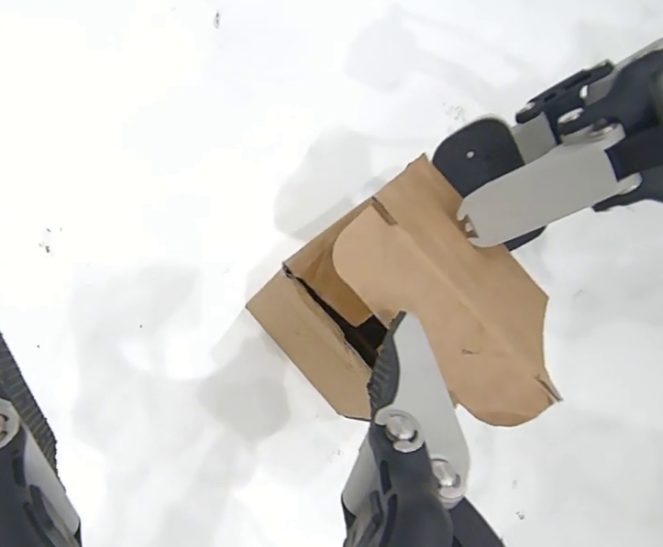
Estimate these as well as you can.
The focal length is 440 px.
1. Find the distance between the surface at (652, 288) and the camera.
Roughly 34.4 cm.
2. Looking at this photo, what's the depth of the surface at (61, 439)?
Roughly 18.6 cm.
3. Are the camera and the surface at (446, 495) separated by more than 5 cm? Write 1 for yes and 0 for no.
1
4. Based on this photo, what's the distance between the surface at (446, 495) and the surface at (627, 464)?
Roughly 28.2 cm.
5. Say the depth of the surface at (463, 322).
Roughly 14.8 cm.
